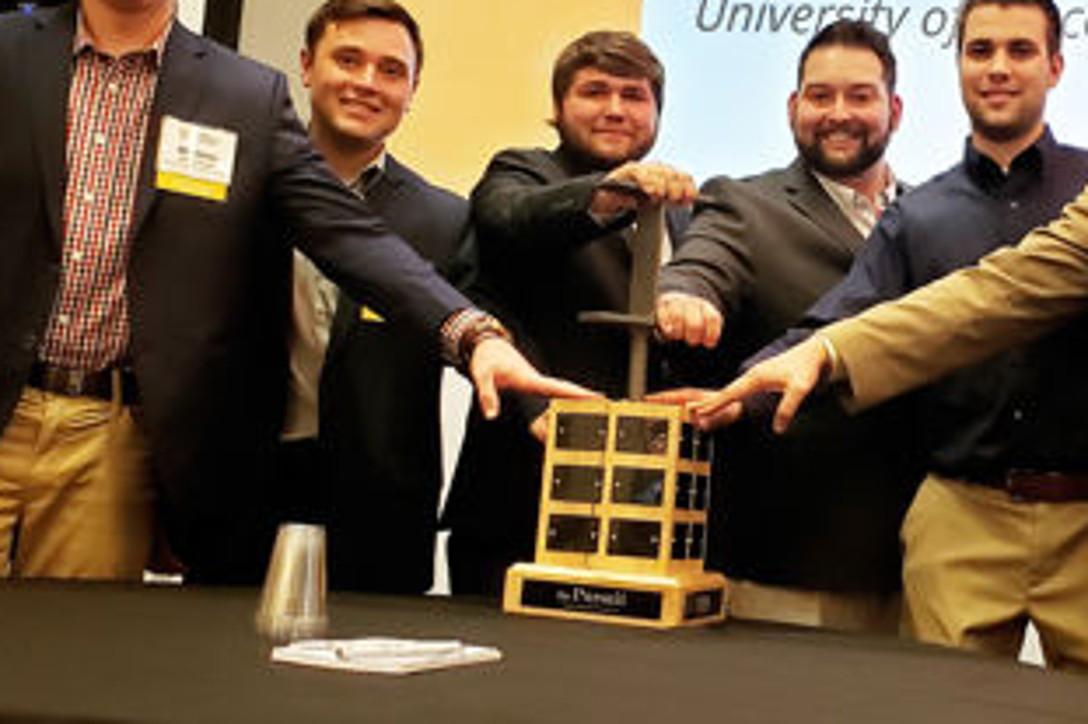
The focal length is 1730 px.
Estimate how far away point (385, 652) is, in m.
1.58
